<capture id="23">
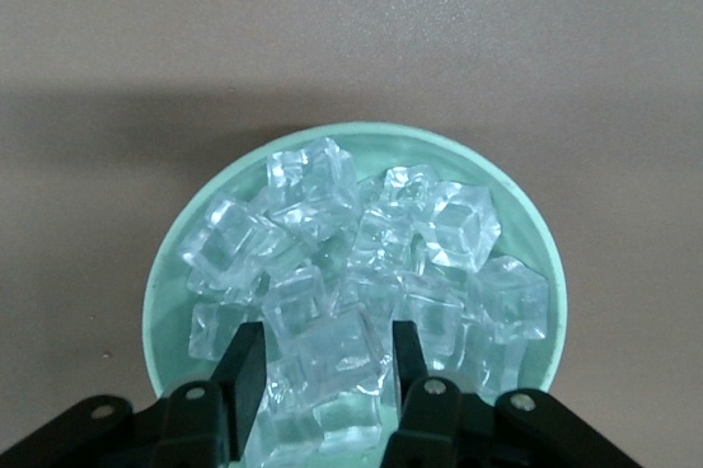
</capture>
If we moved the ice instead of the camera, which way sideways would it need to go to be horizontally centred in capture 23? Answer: left
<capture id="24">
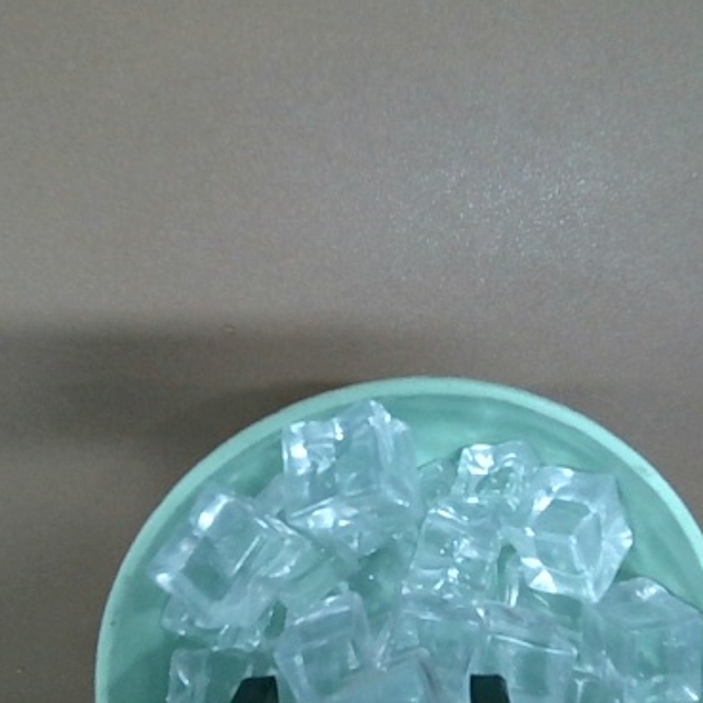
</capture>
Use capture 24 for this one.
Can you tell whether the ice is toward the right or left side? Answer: right
